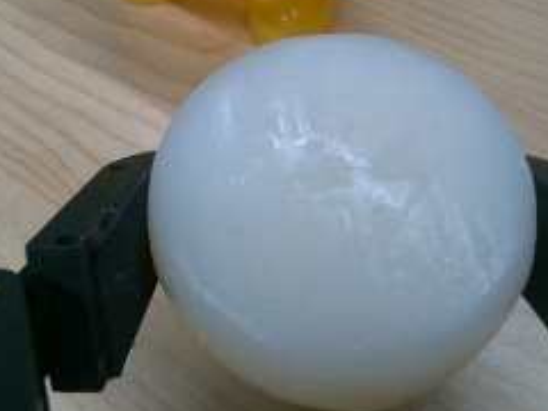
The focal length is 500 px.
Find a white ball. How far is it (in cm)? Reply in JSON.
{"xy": [341, 195], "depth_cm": 7.3}
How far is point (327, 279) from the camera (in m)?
0.068
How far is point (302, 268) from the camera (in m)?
0.069
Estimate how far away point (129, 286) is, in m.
0.077
